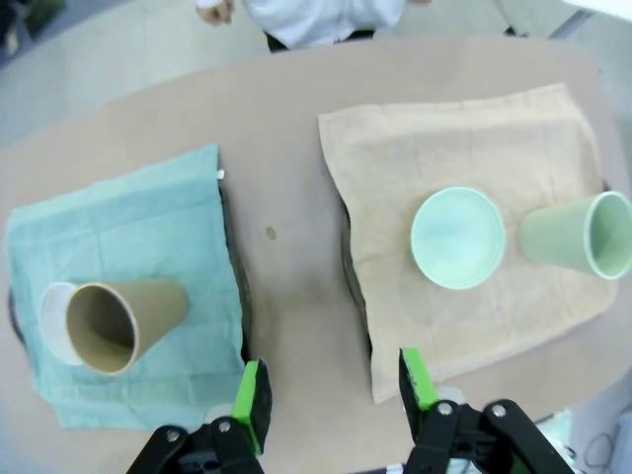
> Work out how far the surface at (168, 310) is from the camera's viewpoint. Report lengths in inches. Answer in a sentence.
The z-distance from the camera to the surface at (168, 310) is 13.5 inches.
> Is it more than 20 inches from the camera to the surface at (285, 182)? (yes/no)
No
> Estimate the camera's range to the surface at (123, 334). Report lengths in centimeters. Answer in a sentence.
The camera is separated from the surface at (123, 334) by 34.6 centimeters.
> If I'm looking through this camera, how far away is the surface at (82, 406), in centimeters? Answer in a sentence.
The z-distance from the camera to the surface at (82, 406) is 39.3 centimeters.
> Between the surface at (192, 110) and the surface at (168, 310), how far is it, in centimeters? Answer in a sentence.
In the real scene, the surface at (168, 310) and the surface at (192, 110) are separated by 25.2 centimeters, point to point.
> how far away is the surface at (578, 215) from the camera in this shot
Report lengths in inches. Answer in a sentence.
From the viewpoint of this photo, the surface at (578, 215) is 11.4 inches away.
